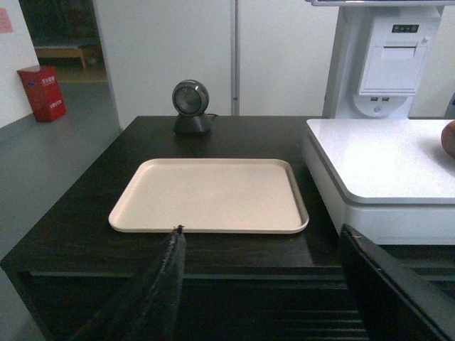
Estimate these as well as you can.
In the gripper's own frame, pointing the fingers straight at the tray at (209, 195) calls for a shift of 5 centimetres to the left and 21 centimetres down.
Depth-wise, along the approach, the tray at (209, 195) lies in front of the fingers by 34 centimetres.
